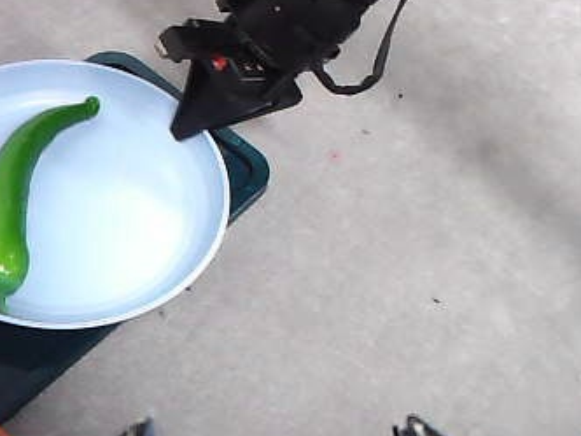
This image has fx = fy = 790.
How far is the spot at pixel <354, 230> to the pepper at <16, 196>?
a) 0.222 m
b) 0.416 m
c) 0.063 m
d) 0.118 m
a
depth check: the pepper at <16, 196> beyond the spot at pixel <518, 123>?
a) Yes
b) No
b
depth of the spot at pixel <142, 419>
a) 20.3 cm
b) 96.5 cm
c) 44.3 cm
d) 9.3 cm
c
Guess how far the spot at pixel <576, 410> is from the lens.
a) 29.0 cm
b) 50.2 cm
b
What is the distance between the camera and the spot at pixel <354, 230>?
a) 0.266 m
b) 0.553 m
b
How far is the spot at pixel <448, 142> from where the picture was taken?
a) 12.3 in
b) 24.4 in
b
